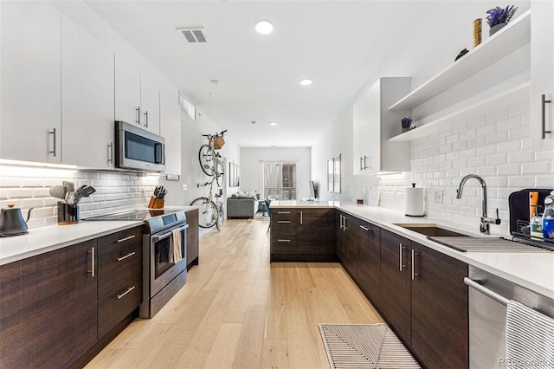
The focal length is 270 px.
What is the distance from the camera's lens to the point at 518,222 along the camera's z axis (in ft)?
4.92

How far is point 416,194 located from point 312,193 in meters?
7.15

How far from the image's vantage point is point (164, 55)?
3.42 m

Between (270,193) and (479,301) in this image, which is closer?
(479,301)

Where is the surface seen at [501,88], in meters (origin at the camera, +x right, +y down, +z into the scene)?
(1.40, -0.60, 1.68)

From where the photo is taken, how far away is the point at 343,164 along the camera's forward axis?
5.89m

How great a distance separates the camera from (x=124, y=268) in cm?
205

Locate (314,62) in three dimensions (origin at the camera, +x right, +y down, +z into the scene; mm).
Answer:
(506, -1635, 3613)

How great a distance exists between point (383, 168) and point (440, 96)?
0.87 m

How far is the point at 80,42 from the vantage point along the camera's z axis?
2.03m

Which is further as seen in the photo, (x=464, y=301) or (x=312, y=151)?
(x=312, y=151)

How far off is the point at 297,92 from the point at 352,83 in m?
0.96

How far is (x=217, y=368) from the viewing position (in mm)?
1701

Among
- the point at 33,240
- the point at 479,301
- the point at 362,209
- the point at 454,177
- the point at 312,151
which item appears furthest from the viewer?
the point at 312,151

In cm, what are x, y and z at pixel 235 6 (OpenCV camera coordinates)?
(-39, -164, 248)

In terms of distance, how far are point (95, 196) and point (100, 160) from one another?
1.73 feet

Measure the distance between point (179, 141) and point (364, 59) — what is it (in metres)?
2.85

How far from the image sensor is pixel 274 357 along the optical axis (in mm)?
1812

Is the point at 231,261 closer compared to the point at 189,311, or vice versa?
the point at 189,311

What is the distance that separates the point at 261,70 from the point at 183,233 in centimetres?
247

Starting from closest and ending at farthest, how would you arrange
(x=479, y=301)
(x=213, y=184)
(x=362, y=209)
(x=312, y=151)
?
(x=479, y=301) < (x=362, y=209) < (x=213, y=184) < (x=312, y=151)

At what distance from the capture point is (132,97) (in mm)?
2742

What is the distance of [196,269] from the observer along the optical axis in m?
3.64
